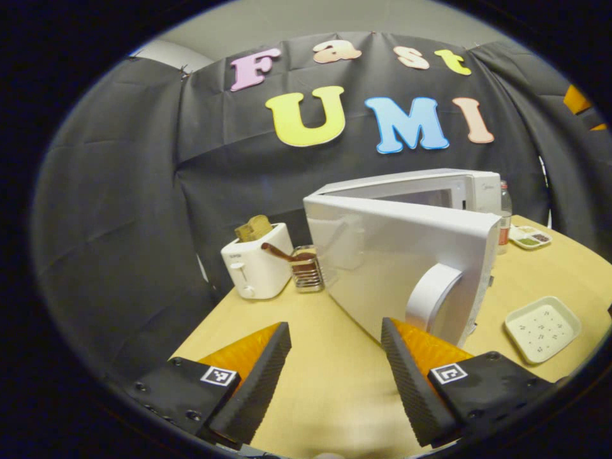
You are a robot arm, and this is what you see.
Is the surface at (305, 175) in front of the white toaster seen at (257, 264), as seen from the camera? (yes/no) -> no
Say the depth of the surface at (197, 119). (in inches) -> 30.4 inches
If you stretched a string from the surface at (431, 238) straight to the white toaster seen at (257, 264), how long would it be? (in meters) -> 0.432 meters
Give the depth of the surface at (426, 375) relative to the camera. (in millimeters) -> 59 millimeters
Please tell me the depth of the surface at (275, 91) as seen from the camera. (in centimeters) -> 74.0 centimeters
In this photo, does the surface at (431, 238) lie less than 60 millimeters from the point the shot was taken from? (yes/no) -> no
